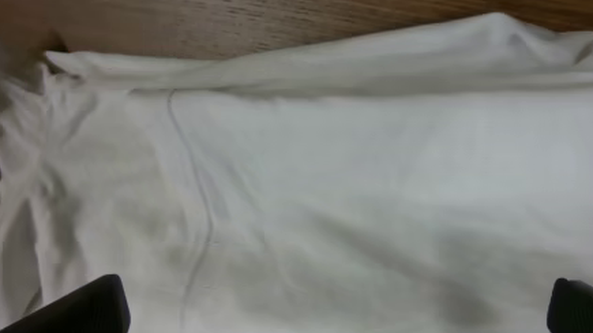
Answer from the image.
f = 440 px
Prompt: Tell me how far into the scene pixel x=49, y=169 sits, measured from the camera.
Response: I'd estimate 26.9 centimetres.

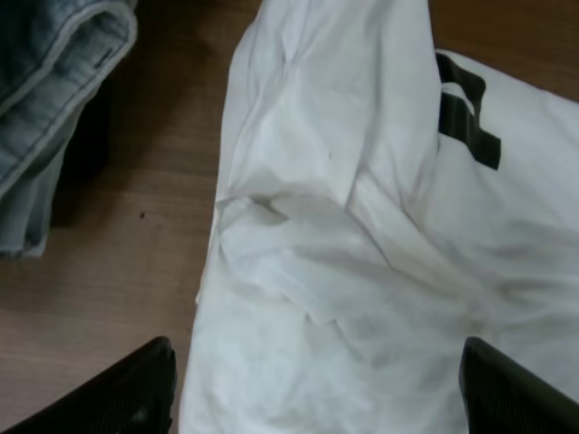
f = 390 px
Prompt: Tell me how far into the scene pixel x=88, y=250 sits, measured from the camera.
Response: I'd estimate 24.0 centimetres.

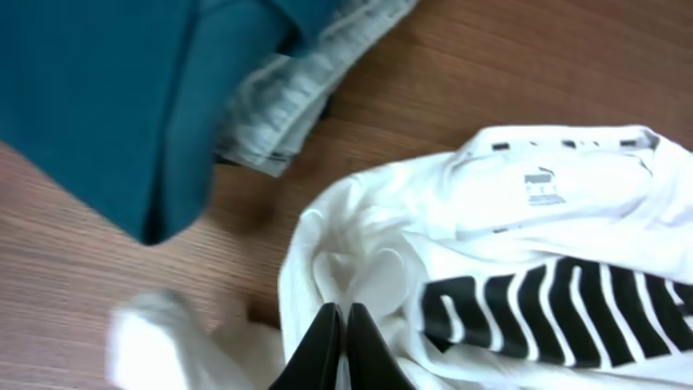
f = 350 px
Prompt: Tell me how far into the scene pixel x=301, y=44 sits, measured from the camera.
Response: I'd estimate 13.6 centimetres.

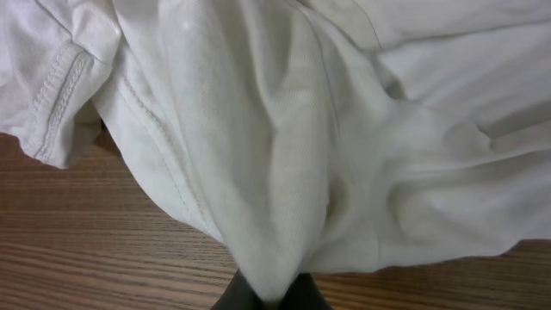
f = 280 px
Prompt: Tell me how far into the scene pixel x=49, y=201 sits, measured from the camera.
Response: I'd estimate 18.0 centimetres.

